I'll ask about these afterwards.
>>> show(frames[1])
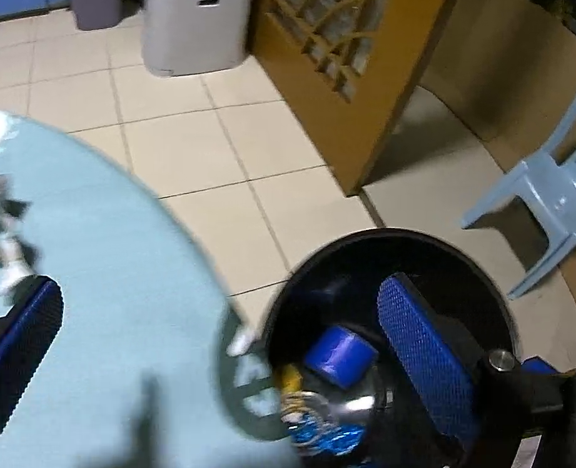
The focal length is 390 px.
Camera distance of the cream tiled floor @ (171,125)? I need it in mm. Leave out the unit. 1053
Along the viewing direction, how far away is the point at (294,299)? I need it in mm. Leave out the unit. 298
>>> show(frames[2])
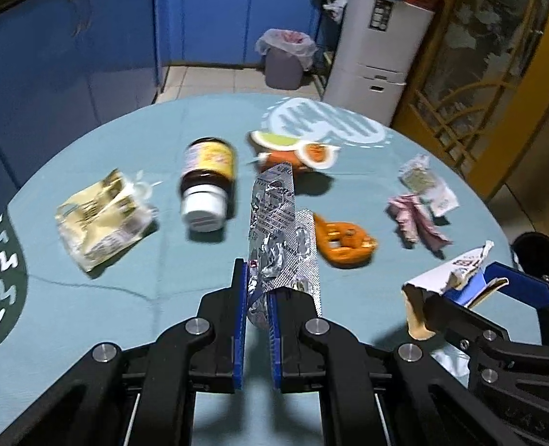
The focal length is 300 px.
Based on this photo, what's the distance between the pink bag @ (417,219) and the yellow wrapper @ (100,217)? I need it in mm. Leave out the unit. 265
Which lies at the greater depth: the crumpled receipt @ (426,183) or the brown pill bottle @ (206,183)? crumpled receipt
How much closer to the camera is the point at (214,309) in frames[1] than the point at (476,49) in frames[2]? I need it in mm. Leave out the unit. 562
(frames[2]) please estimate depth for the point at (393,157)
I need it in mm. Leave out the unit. 325
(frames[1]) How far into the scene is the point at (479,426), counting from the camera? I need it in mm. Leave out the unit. 64
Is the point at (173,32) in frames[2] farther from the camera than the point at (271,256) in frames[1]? yep
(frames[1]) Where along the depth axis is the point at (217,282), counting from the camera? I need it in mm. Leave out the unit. 224
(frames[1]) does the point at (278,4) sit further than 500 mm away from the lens yep
